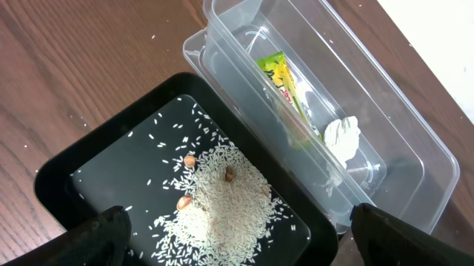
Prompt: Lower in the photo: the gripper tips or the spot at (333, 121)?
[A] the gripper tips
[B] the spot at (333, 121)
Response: [A]

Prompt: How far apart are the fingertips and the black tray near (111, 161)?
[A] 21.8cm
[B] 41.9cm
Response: [A]

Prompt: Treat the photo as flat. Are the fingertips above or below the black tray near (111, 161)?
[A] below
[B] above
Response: [A]

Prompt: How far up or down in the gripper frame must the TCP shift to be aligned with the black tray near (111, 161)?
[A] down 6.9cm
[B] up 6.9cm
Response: [A]

